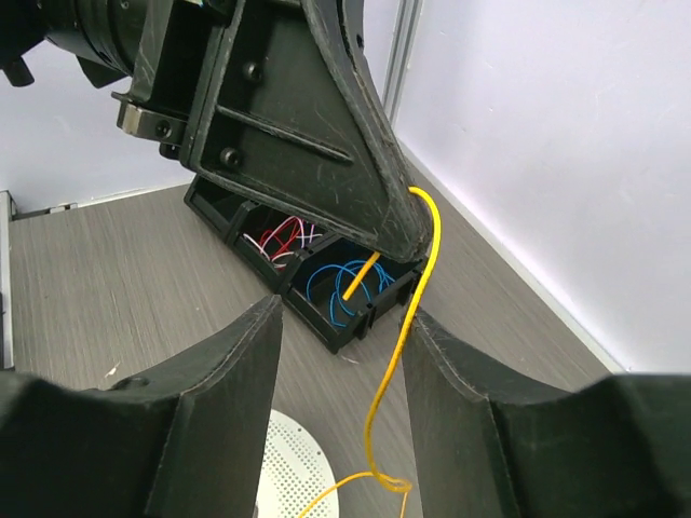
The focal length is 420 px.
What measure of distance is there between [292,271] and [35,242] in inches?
15.75

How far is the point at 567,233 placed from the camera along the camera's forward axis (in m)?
0.634

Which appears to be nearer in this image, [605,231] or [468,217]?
[605,231]

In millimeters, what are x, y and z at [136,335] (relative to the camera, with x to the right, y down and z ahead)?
(-273, 99, 544)

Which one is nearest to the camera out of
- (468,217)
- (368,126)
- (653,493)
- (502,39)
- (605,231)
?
(653,493)

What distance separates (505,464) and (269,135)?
12.3 cm

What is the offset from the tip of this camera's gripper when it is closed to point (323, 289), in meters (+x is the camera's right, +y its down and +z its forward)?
(-0.032, 0.028, 0.472)

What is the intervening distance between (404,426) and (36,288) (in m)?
0.524

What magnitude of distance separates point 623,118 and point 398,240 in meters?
0.531

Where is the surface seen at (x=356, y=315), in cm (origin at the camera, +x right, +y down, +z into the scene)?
(1.2, 6.9, 51.6)

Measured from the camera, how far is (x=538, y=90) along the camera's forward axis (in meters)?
0.611

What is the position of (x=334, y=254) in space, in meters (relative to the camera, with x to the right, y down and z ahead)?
(-0.019, -0.006, 0.609)

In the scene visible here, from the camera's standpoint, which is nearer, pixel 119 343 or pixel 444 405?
pixel 444 405

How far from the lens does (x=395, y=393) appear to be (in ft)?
1.747

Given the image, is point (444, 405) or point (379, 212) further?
point (379, 212)

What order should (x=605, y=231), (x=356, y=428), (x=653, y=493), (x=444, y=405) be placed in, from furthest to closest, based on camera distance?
(x=605, y=231), (x=356, y=428), (x=444, y=405), (x=653, y=493)

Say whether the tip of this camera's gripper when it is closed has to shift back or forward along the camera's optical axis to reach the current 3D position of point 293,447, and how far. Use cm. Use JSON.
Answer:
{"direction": "forward", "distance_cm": 26.3}

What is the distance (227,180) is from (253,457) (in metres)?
0.087

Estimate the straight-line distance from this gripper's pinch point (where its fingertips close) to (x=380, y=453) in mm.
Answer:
393

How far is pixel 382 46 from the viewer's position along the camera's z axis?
32.15 inches

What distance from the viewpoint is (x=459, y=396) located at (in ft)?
0.242

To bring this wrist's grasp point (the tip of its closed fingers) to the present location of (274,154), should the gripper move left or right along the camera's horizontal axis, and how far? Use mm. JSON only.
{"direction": "left", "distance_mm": 22}

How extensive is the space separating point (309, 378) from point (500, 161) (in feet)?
1.555

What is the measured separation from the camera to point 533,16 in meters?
0.584

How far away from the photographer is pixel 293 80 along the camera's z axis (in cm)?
13.9

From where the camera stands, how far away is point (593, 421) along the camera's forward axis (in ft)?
0.131

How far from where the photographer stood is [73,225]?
65.6 centimetres
